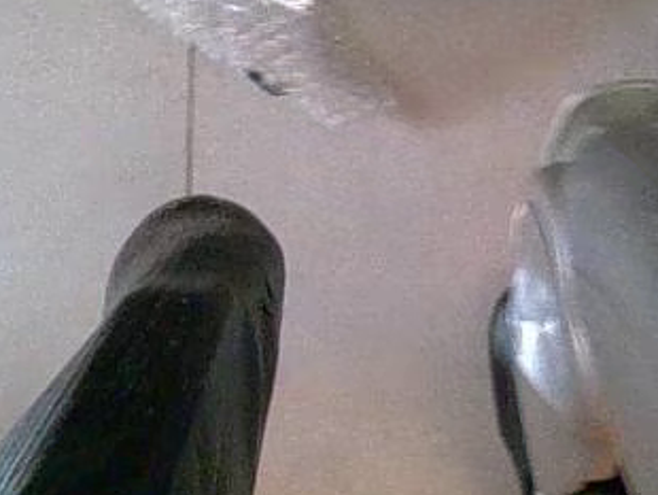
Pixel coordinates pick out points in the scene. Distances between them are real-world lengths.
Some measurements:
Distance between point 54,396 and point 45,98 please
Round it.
54 cm
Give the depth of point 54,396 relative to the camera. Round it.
7 cm
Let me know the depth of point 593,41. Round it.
52 cm
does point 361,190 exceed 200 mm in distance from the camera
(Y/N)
Y
